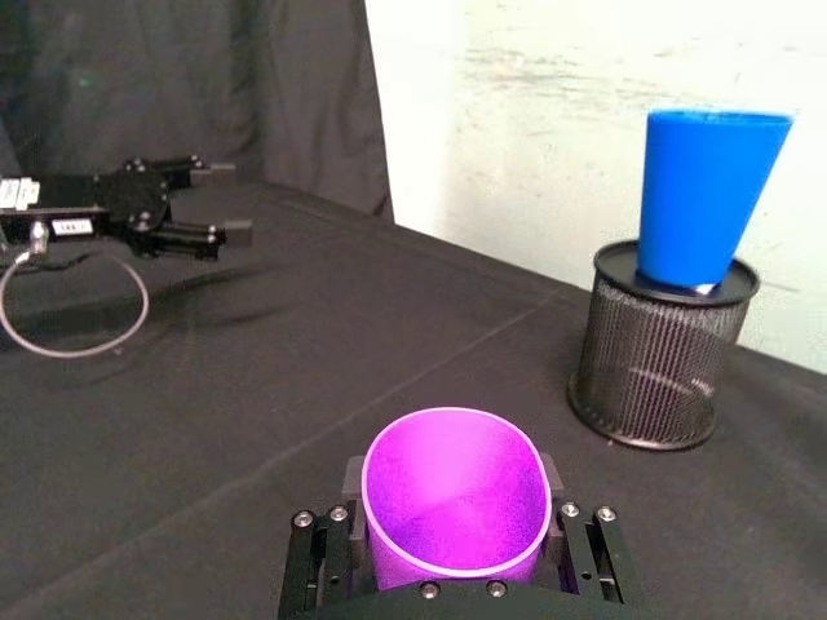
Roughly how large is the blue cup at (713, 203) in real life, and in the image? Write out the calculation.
True size: about 9.2 cm
Endpoints: (707, 285), (720, 111)
Apparent size = sqrt((720 - 707)^2 + (285 - 111)^2) = 174 px
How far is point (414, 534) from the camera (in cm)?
17.5
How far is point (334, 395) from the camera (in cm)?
33.9
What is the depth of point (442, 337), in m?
0.41
